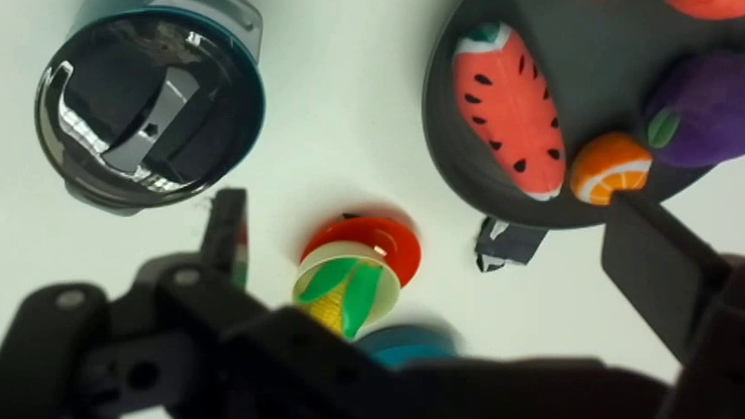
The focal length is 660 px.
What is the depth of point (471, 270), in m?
0.57
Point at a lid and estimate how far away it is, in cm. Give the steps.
Position in the image: (150, 98)
Endpoints: (39, 135), (259, 80)
Size in pixels = √((259 - 39)² + (135 - 80)²) = 227 px
Actual size ≈ 11.9 cm
Distance from the camera = focal length × actual size / size in pixels = 660 × 11.9 / 227 = 34.6 cm
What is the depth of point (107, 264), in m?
0.52
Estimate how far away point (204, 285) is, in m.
0.11
